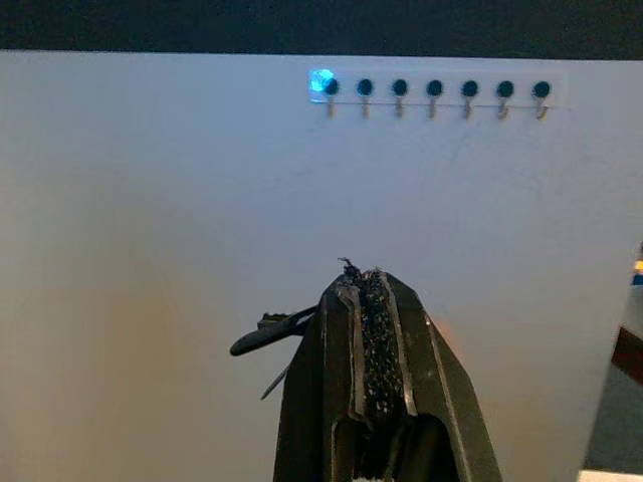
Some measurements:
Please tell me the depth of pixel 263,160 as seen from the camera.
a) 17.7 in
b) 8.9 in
a)
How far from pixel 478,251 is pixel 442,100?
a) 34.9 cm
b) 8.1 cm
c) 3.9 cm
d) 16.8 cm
d)
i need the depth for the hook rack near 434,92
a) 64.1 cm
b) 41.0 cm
b)
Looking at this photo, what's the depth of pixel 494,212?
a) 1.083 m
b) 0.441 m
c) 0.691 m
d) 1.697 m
b)
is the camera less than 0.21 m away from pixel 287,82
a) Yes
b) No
b)
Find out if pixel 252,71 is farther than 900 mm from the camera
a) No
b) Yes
a)
